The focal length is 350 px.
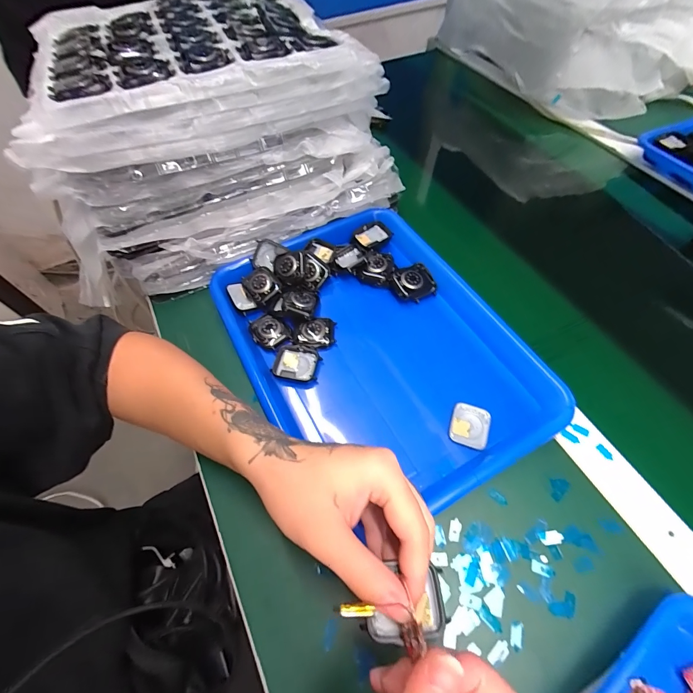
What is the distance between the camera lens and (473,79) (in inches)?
29.01

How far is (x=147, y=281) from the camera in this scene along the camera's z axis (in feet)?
1.29

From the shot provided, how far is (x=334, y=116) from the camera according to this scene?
0.37 meters

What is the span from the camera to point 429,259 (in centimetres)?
40.5

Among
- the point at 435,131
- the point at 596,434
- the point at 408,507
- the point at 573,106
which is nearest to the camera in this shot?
the point at 408,507

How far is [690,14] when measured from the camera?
54.9cm

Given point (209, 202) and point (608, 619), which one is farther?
point (209, 202)

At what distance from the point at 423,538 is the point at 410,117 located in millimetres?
914

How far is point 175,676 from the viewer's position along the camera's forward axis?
0.30 m

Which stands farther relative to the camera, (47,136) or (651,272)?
(651,272)

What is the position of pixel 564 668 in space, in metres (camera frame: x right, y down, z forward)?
(0.153, 0.227, 0.245)

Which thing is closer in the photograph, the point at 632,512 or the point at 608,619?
the point at 608,619

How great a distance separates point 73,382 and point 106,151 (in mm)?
207

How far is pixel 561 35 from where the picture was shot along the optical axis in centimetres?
52.4

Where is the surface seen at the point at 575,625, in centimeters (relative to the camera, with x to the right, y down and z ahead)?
(16.7, 20.4, 25.4)

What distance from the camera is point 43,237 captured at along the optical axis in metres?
1.23

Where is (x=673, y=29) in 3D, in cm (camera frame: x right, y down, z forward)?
(48.4, -46.9, 51.4)

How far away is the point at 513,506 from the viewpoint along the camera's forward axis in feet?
0.96

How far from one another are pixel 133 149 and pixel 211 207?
8.3 centimetres

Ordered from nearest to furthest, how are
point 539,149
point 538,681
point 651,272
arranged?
point 538,681 → point 539,149 → point 651,272

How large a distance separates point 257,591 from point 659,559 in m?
0.32

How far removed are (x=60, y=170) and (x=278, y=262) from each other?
21.0cm

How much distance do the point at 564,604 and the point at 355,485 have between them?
203 mm
